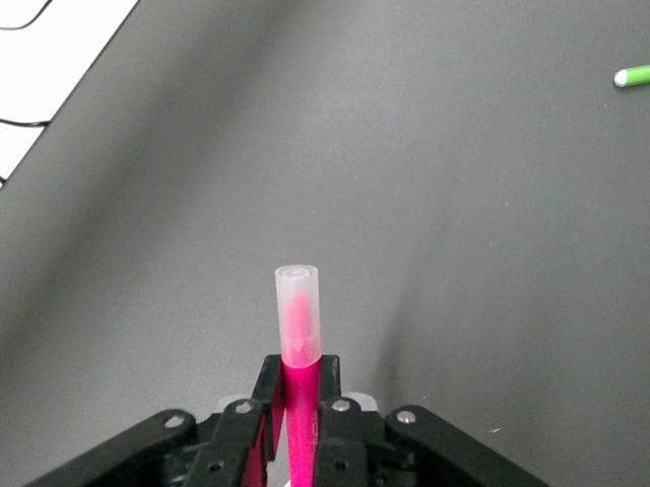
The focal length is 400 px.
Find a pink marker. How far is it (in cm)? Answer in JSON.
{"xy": [297, 281], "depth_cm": 13.2}
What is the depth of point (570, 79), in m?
0.454
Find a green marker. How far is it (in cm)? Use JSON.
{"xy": [631, 76], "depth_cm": 43.6}
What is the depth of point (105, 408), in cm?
34.0
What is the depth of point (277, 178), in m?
0.421
